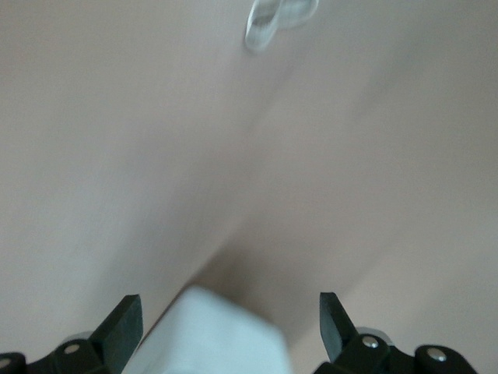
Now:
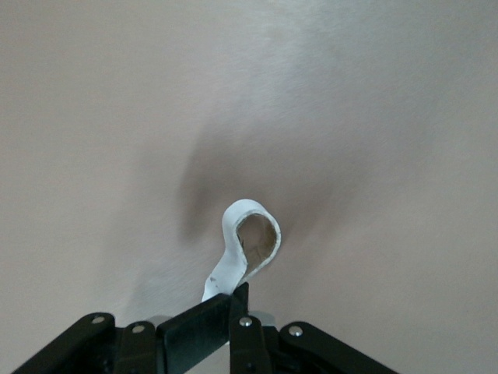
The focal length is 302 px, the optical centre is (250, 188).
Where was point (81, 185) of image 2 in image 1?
out of view
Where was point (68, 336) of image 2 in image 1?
on the gripper
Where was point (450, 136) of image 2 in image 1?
out of view
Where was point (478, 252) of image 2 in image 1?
[414, 23]
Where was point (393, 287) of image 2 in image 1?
[358, 40]
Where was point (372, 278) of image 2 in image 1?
[346, 31]
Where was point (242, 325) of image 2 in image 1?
on the gripper
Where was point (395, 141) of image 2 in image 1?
out of view
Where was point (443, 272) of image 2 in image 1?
[390, 34]
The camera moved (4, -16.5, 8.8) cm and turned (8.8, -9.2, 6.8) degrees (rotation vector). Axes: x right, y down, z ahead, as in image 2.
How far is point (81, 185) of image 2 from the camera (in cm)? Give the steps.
Match in image 1: out of view, so can't triangulate
Depth by eye ≈ 17.8 cm
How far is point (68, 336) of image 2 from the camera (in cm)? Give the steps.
Match in image 1: it moves with the camera, so can't triangulate
Depth by eye ≈ 10.0 cm
